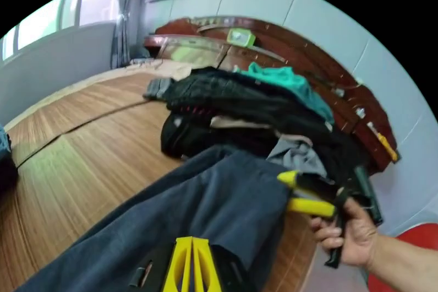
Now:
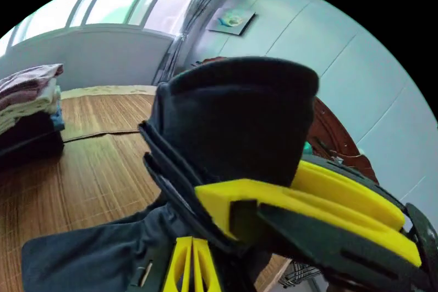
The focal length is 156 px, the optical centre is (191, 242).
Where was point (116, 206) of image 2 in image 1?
[81, 220]
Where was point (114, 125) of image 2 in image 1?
[70, 123]
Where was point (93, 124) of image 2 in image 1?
[47, 132]
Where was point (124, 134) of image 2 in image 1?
[81, 127]
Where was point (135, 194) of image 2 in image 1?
[103, 194]
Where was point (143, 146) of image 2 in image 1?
[106, 131]
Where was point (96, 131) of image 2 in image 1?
[50, 138]
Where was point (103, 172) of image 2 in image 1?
[61, 181]
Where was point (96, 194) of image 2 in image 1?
[56, 213]
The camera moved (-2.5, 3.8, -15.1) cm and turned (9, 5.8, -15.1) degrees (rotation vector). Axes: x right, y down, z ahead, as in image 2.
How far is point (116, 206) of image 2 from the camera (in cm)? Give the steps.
Same point in image 1: (81, 220)
Lens distortion: too large to triangulate
Estimated depth ≈ 41.8 cm
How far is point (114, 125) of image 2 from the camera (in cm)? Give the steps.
Same point in image 1: (70, 123)
Lens distortion: too large to triangulate
Estimated depth ≈ 58.4 cm
